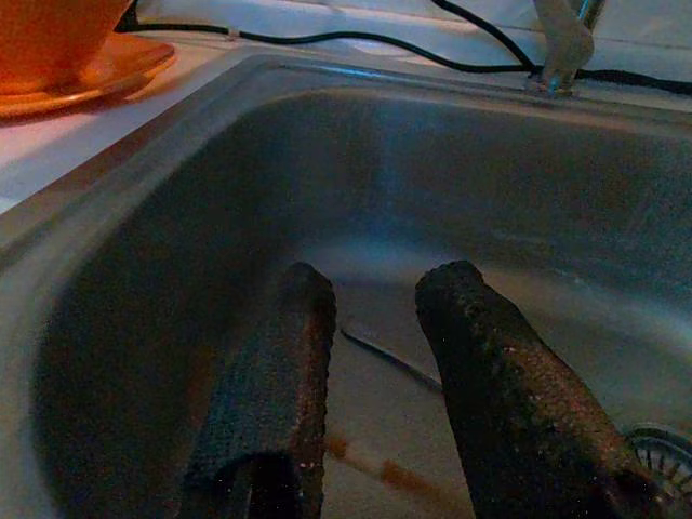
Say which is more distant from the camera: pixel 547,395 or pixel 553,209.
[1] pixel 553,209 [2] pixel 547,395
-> 1
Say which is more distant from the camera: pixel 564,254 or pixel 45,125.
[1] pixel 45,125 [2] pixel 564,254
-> 2
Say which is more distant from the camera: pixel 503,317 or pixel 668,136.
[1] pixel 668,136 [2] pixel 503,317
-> 1
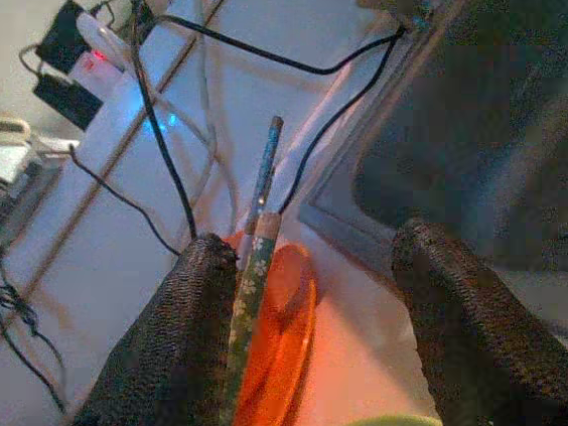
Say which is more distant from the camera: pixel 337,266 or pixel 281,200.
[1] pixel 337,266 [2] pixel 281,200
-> 2
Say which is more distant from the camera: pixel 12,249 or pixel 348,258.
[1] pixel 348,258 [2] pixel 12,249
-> 2
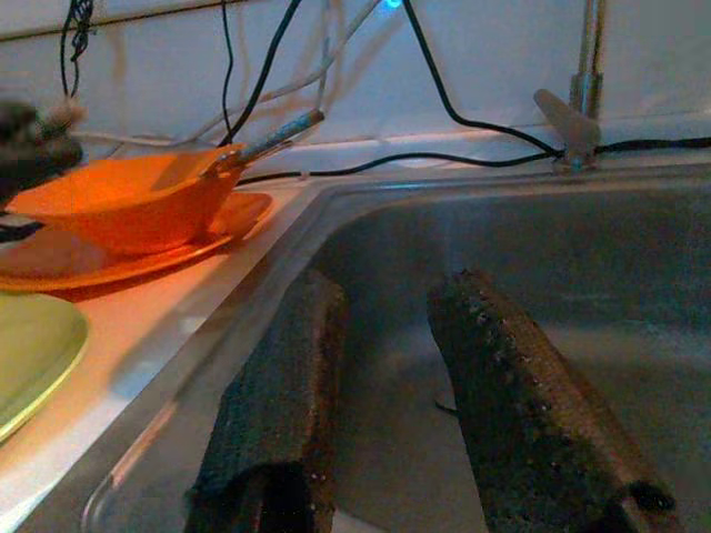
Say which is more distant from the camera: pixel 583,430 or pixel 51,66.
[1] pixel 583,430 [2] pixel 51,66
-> 2
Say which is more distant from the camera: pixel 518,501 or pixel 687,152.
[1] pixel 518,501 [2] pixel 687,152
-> 2
